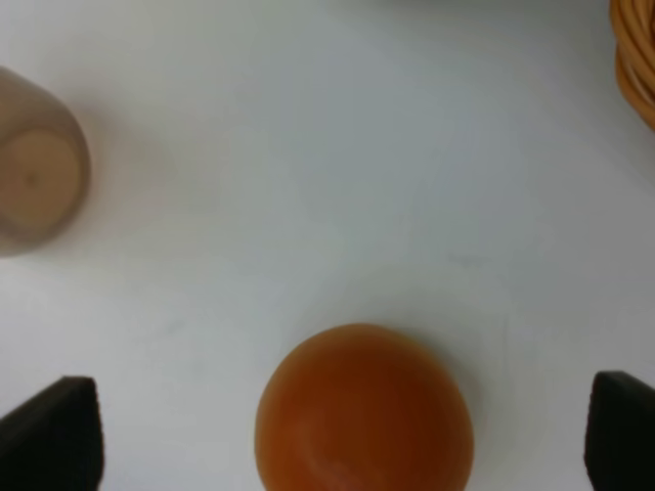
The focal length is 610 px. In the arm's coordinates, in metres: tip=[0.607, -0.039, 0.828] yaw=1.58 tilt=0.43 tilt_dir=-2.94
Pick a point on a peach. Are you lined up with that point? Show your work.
Peach: pixel (363, 408)
Going straight down, the gripper lands at: (362, 359)
Error right in the picture: about 0.001 m
Error up in the picture: about -0.012 m
Picture right, in the arm's axes = (cos(yaw), sin(yaw)) = (cos(1.58), sin(1.58)) = (-0.009, 1.000)
Picture up, in the arm's axes = (-sin(yaw), cos(yaw)) = (-1.000, -0.009)
Move = error right * picture right + error up * picture up = 0.001 * (-0.009, 1.000) + (-0.012) * (-1.000, -0.009) = (0.012, 0.001) m
Target = tip + move = (0.607, -0.039) + (0.012, 0.001) = (0.619, -0.038) m
Length of the move = sqrt(0.012^2 + 0.001^2) = 0.012 m
Lined up (within 0.02 m)? 0.012 < 0.02, so yes
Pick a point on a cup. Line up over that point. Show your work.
Cup: pixel (36, 175)
Going straight down, the gripper lands at: (362, 359)
Error right in the picture: about -0.101 m
Error up in the picture: about 0.058 m
Picture right, in the arm's axes = (cos(yaw), sin(yaw)) = (cos(1.58), sin(1.58)) = (-0.009, 1.000)
Picture up, in the arm's axes = (-sin(yaw), cos(yaw)) = (-1.000, -0.009)
Move = error right * picture right + error up * picture up = -0.101 * (-0.009, 1.000) + 0.058 * (-1.000, -0.009) = (-0.057, -0.102) m
Target = tip + move = (0.607, -0.039) + (-0.057, -0.102) = (0.550, -0.141) m
Length of the move = sqrt((-0.057)^2 + (-0.102)^2) = 0.117 m
Lined up before the move (within 0.02 m)? 0.117 >= 0.02, so no
